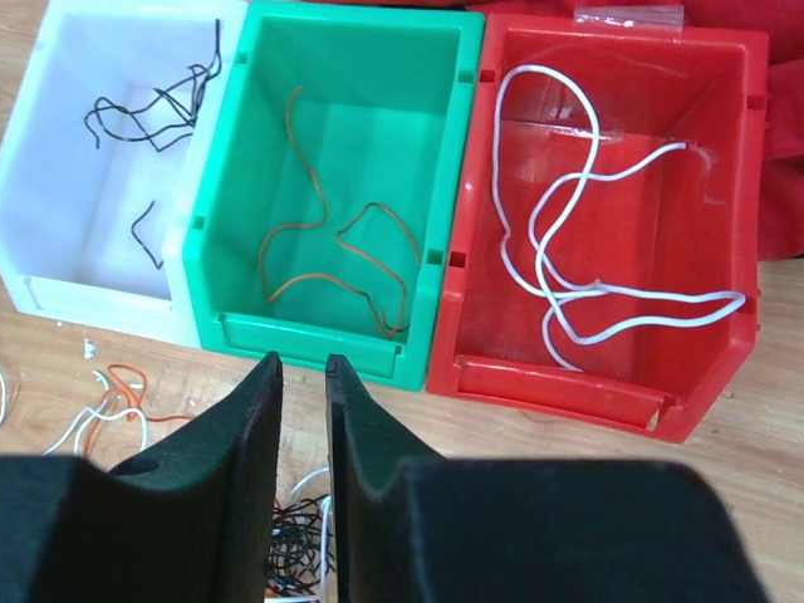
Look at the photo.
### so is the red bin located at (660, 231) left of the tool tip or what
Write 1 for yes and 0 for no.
0

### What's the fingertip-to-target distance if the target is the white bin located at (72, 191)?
About 254 millimeters

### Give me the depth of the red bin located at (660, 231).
About 286 millimeters

